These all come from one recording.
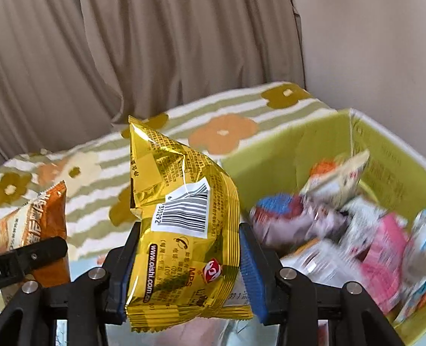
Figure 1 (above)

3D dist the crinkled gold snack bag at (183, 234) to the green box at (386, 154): 32.8 centimetres.
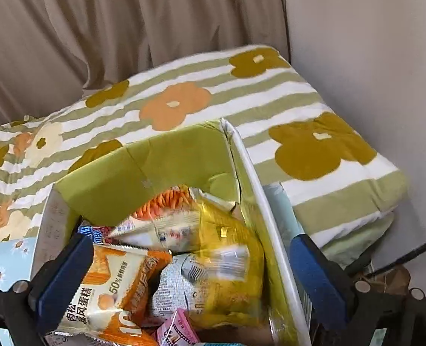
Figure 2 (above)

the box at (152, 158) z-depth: 27.8 centimetres.
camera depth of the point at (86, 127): 91.7 centimetres.
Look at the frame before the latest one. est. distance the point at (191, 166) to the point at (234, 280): 6.0 centimetres.
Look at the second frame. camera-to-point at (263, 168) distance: 53.6 centimetres.
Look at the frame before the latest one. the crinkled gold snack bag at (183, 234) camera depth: 9.1 centimetres.
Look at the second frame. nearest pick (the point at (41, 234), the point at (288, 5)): The point at (41, 234).
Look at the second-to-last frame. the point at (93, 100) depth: 121.3 centimetres.
